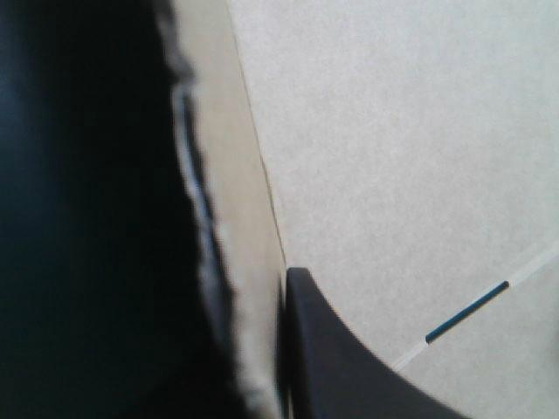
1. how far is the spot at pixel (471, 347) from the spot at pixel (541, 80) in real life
13.9 cm
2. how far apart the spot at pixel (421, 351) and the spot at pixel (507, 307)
6.5 cm
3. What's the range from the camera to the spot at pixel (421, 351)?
19.9 cm
